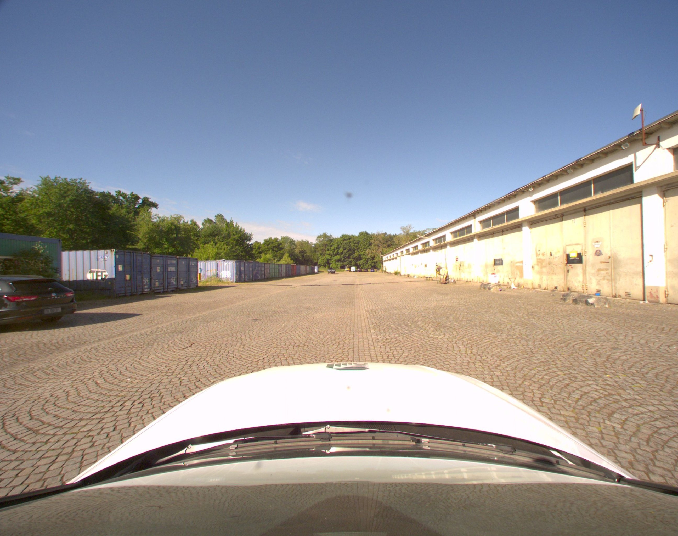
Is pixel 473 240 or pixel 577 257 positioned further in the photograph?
pixel 473 240

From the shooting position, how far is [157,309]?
10574 millimetres

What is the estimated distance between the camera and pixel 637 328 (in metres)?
5.33

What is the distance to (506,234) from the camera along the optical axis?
16488 millimetres

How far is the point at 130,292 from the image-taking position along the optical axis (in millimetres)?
15016

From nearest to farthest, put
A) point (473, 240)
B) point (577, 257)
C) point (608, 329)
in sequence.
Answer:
point (608, 329)
point (577, 257)
point (473, 240)

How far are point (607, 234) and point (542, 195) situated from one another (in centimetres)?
398

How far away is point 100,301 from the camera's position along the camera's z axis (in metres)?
13.5

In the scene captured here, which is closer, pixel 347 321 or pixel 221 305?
pixel 347 321

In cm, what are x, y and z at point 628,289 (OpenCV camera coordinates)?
(1028, 83, 917)

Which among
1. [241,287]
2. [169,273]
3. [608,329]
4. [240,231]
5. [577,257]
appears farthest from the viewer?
[240,231]

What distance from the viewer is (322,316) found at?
8.24 m

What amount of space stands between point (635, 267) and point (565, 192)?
4545 mm

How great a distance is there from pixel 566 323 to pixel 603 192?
7285mm

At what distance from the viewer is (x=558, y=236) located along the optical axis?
1226 cm

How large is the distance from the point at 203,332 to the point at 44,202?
37.8 m

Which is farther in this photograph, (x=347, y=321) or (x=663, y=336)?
(x=347, y=321)

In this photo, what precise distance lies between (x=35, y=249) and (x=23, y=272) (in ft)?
3.19

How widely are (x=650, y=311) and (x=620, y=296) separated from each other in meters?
2.79

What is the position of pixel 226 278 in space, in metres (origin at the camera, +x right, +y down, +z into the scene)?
(-13.28, 1.34, 28.76)

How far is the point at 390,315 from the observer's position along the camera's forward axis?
323 inches

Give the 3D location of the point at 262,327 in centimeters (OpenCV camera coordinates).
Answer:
(-214, 159, 667)

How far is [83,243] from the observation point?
31.4 meters
